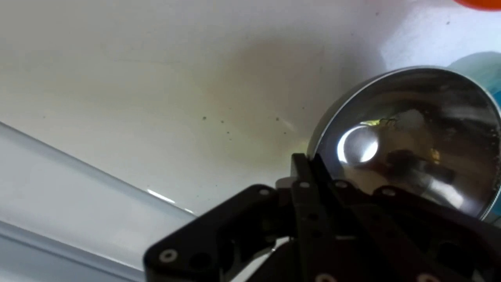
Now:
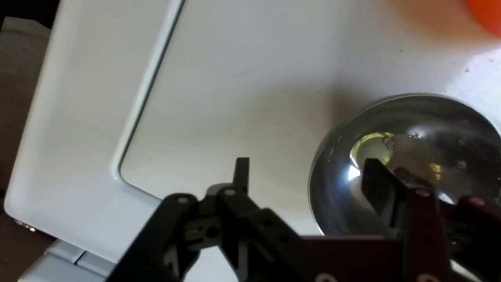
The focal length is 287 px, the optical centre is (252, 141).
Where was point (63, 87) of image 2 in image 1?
out of view
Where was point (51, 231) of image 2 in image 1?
out of view
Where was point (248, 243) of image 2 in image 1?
on the gripper
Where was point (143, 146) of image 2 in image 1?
out of view
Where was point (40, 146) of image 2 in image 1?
out of view
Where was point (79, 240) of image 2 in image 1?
out of view
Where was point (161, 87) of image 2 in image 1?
out of view
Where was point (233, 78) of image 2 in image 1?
out of view
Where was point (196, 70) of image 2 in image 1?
out of view
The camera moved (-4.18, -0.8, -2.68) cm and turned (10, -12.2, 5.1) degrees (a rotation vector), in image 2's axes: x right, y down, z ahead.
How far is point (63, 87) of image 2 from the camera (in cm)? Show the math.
In image 1: out of view, so can't triangulate
Depth ≈ 24.1 cm
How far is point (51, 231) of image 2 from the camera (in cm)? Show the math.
In image 1: out of view, so can't triangulate
Depth ≈ 28.9 cm
